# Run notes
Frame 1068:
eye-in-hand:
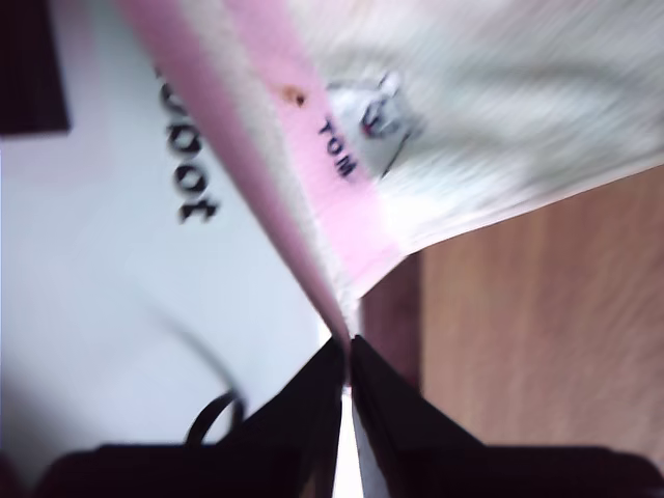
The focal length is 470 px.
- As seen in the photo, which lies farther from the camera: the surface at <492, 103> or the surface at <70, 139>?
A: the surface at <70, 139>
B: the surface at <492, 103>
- A
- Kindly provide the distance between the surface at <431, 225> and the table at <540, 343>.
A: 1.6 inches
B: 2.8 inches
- B
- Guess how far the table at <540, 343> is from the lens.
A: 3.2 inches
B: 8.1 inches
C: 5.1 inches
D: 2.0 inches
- B
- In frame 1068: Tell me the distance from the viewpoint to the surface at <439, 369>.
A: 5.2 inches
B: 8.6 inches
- B
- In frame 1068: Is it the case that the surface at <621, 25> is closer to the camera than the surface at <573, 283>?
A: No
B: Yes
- B
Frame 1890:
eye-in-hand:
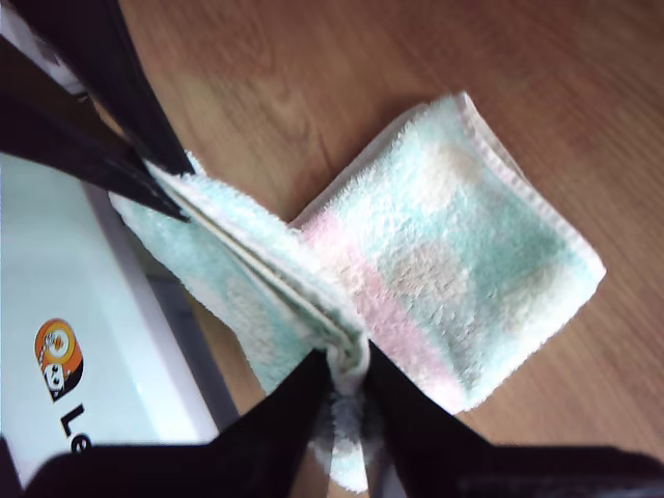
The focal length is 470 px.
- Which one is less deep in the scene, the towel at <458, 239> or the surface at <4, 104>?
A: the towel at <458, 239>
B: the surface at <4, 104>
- B
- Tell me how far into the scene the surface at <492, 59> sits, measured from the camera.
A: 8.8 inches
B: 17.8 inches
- A
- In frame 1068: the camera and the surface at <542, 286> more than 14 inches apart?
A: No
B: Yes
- A
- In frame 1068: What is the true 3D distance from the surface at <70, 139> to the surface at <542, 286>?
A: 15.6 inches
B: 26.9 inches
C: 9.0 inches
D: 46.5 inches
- C
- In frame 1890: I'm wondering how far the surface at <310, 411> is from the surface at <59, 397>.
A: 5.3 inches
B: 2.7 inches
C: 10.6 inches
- C
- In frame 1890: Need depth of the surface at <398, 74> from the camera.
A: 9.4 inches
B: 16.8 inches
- A
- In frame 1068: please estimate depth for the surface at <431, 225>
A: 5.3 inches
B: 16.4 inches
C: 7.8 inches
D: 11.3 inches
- C
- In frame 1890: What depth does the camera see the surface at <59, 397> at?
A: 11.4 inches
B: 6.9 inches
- A
